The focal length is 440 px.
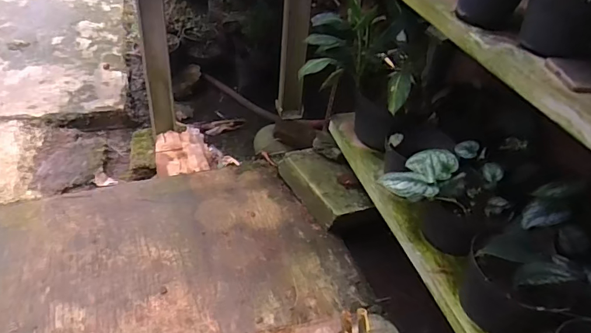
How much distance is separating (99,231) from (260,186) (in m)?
0.445

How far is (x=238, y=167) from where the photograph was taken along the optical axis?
4.300 ft

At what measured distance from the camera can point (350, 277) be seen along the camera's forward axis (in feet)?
3.453

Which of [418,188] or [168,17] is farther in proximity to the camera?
[168,17]

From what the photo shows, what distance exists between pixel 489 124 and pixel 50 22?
6.021 feet

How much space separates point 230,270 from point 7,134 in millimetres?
862

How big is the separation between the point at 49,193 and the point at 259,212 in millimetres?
589

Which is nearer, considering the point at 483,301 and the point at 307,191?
the point at 483,301

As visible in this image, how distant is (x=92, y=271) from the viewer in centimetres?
98.5

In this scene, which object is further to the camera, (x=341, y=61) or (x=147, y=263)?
(x=341, y=61)

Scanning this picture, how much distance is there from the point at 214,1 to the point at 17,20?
94.1 centimetres

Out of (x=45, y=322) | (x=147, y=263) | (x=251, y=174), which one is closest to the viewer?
(x=45, y=322)

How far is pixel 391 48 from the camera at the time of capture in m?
1.078

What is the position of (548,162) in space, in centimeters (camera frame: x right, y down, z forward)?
(55.0, -1.0, 98.1)

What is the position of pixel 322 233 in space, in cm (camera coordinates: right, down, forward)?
(6.8, 17.6, 114.7)

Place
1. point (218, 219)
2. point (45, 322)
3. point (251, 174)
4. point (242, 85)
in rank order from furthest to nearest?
point (242, 85) > point (251, 174) > point (218, 219) > point (45, 322)

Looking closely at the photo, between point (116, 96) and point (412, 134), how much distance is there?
3.300ft

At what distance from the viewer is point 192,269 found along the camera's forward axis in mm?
1019

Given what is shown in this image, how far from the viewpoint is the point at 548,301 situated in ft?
2.586

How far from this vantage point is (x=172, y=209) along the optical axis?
1.132 meters

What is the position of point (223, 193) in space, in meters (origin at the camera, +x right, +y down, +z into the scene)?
(-0.203, 0.074, 1.216)

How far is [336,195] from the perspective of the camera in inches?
46.21

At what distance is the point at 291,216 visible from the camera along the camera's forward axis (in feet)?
3.884
